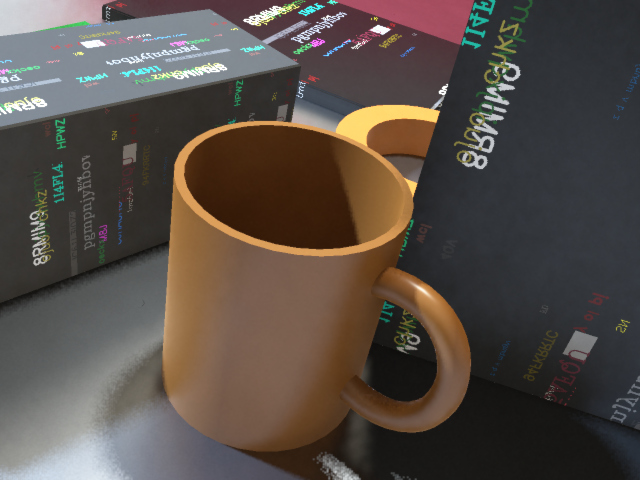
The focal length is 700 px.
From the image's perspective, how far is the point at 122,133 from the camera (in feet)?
0.881

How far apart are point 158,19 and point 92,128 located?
0.096 metres

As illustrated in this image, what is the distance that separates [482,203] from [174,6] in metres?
0.367

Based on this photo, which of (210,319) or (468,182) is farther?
(468,182)

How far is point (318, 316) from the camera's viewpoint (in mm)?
205

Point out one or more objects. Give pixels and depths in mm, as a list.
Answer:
- mug (286, 308): 200 mm

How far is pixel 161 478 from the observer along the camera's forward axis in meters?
0.226

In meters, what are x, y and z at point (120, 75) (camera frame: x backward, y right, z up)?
(-0.277, -0.079, 0.065)

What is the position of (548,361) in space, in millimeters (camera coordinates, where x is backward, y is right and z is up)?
(-273, 89, -47)

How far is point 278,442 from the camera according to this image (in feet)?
0.783

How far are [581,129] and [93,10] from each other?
0.414 metres

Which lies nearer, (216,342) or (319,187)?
(216,342)

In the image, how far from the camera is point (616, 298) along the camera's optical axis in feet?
0.818

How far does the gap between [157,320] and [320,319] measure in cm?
10.0

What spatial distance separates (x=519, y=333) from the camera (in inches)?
10.60

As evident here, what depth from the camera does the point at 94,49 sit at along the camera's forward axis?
0.957 ft

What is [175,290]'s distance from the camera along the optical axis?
0.221 metres

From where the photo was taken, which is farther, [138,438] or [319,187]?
[319,187]
